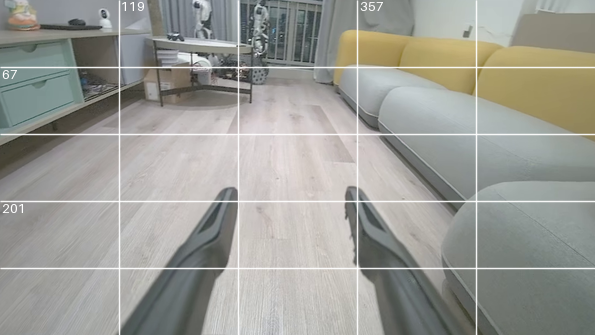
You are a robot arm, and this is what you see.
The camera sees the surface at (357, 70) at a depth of 2.4 metres.
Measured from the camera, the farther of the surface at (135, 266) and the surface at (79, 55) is the surface at (79, 55).
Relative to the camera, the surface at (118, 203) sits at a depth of 1.0 metres.
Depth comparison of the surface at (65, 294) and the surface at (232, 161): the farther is the surface at (232, 161).
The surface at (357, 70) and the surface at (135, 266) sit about 2.3 metres from each other.
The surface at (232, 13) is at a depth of 3.3 metres.
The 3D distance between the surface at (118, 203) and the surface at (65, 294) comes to 0.4 metres.
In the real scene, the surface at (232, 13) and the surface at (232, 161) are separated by 2.8 metres, point to point.
